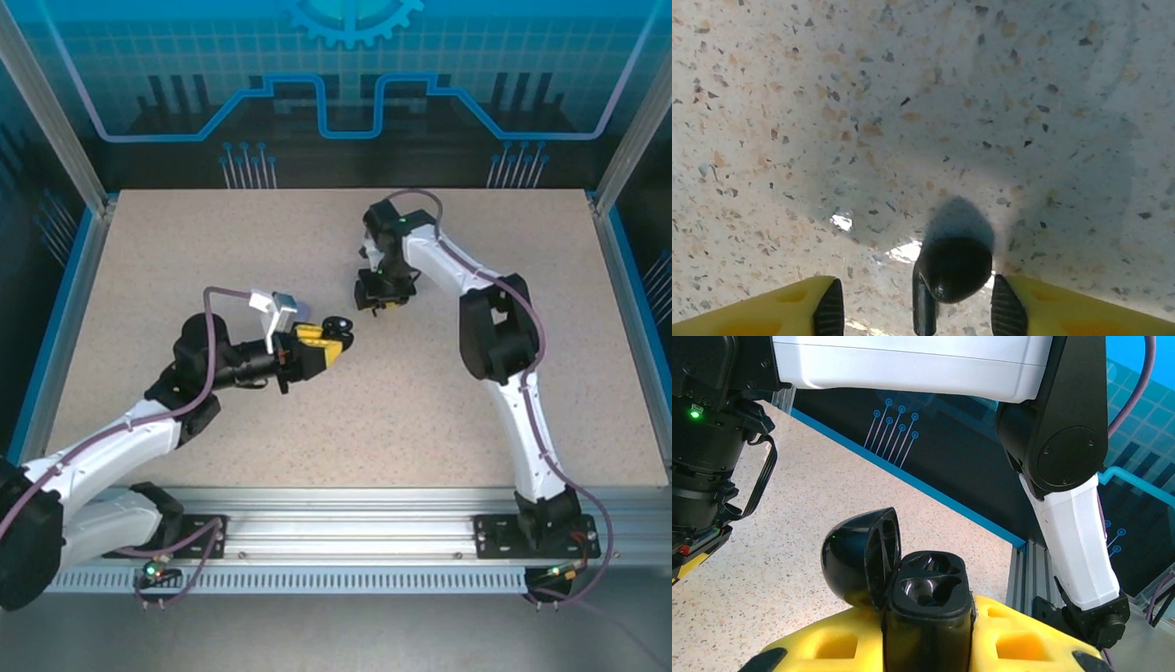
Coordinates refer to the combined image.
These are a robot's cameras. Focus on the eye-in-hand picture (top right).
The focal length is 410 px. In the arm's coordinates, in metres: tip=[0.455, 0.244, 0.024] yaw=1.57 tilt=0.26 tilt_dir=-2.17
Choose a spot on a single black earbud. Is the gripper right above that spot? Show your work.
Single black earbud: pixel (953, 266)
Where the gripper would land: (920, 286)
Offset right in the image ≈ 0.008 m
Offset up in the image ≈ 0.007 m
Image right, in the arm's axes = (cos(yaw), sin(yaw)) = (cos(1.57), sin(1.57)) = (0.001, 1.000)
Image up, in the arm's axes = (-sin(yaw), cos(yaw)) = (-1.000, 0.001)
Move = offset right * image right + offset up * image up = 0.008 * (0.001, 1.000) + 0.007 * (-1.000, 0.001) = (-0.007, 0.008) m
New position = tip + move = (0.455, 0.244) + (-0.007, 0.008) = (0.448, 0.252) m
Length of the move = sqrt((-0.007)^2 + 0.008^2) = 0.011 m
Lined up (within 0.02 m)? 0.011 < 0.02, so yes
